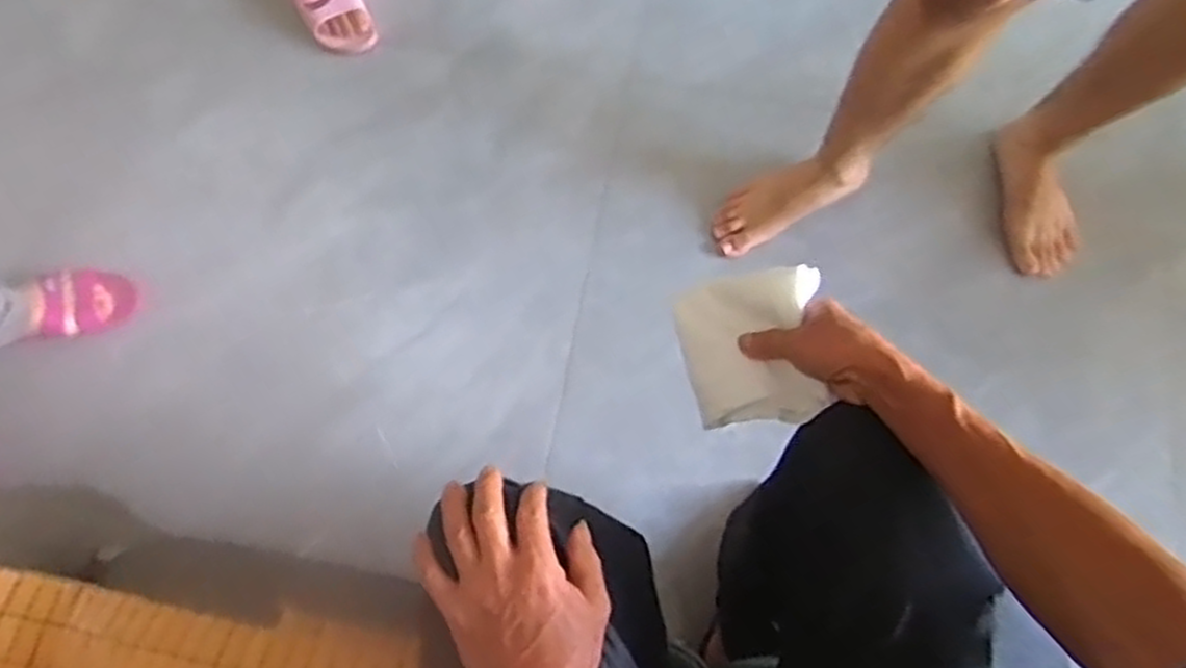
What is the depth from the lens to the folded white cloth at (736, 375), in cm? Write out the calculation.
Opposite edges: (789, 266), (789, 424)
True size across the view ~ 13.1 cm
Apparent size = 424 - 266 = 158 px
Focal length ~ 830 px
Depth = focal length * true size / apparent size = 830 * 13.1 / 158 = 68.8 cm
